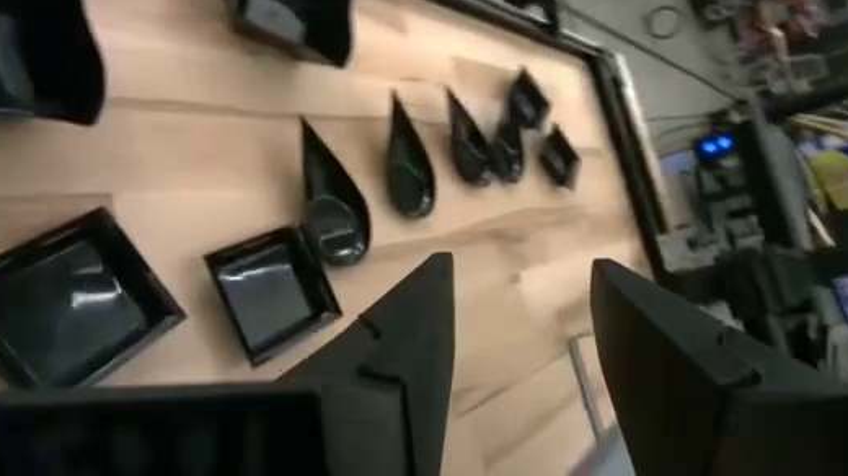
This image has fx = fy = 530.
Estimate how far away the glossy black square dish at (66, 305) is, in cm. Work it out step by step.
Actual span ≈ 5.7 cm
Edge pixels: (19, 247), (110, 372)
Span in the image = √((110 − 19)² + (372 − 247)²) = 155 px
Distance from the camera = focal length × actual span / span in the image = 530 × 5.7 / 155 = 19.5 cm
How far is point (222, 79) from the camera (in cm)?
28.1
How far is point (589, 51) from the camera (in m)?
0.594
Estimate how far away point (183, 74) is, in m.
0.267
